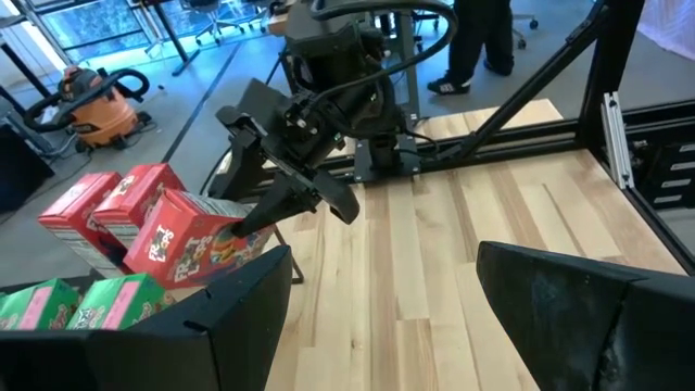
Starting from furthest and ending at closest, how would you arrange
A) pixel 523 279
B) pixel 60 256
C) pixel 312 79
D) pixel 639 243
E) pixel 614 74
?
pixel 60 256, pixel 614 74, pixel 639 243, pixel 312 79, pixel 523 279

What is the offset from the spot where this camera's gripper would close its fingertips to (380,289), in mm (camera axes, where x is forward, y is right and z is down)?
(408, 34, 114)

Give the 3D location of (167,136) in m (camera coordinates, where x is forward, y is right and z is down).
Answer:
(2.939, -1.540, -0.527)

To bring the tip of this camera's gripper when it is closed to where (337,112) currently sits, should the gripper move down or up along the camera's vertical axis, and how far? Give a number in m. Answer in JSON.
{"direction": "up", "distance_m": 0.104}

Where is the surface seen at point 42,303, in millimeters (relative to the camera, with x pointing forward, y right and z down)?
(250, -222, 75)

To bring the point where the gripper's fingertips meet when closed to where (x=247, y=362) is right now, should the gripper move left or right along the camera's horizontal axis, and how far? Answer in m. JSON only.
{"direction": "left", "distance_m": 0.032}

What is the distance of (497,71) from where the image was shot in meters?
2.576

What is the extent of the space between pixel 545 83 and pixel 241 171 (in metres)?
0.500

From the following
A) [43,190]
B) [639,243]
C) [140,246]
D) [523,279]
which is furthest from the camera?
[43,190]

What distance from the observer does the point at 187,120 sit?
3.101 m

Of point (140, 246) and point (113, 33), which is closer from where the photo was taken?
point (140, 246)

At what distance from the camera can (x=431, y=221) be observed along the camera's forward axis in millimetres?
594

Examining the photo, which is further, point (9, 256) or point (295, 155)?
point (9, 256)

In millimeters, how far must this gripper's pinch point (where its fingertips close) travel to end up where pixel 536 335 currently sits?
46

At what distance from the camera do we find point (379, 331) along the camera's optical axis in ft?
1.543

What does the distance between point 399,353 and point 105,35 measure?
5133 mm

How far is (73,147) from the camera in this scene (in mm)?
3198

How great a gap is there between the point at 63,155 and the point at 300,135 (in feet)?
12.466

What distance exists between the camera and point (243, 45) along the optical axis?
14.368 ft

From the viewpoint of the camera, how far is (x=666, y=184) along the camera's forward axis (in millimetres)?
672

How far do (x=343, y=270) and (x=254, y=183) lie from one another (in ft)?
0.783

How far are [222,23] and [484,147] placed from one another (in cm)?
459.0

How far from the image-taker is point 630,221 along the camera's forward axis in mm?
513

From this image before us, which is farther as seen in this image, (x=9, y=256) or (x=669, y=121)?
(x=9, y=256)

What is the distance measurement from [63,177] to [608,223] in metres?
3.575

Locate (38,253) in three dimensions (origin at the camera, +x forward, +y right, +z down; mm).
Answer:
(2137, -1922, 337)

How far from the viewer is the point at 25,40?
353.2cm
